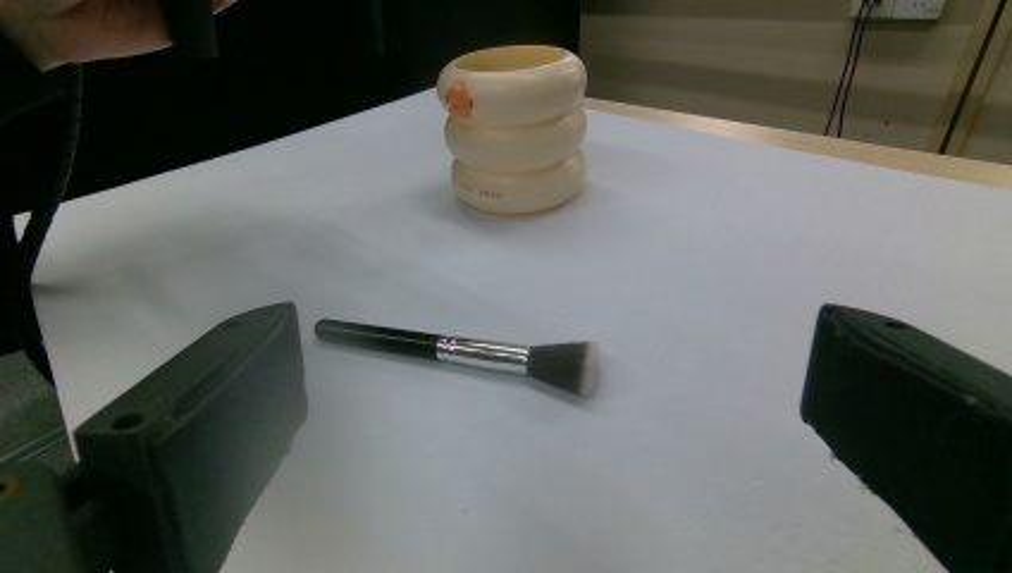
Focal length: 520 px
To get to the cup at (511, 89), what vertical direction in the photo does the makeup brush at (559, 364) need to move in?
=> Up.
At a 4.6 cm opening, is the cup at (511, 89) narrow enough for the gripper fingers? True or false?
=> False.
